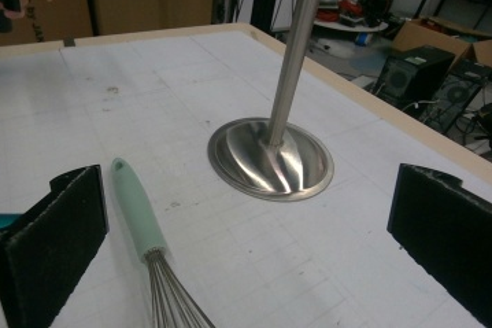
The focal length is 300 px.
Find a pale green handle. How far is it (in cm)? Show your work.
Position in the image: (129, 190)
Endpoints: (124, 212), (148, 202)
Size in the image = sqrt((148 - 124)^2 + (212 - 202)^2) = 26 px
Physical size ≈ 2.1 cm
Depth = focal length * physical size / size in the image = 300 * 2.1 / 26 = 24.2 cm
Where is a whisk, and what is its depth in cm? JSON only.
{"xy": [177, 312], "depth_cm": 21.0}
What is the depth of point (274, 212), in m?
0.287
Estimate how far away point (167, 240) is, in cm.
25.3
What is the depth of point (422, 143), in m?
0.395
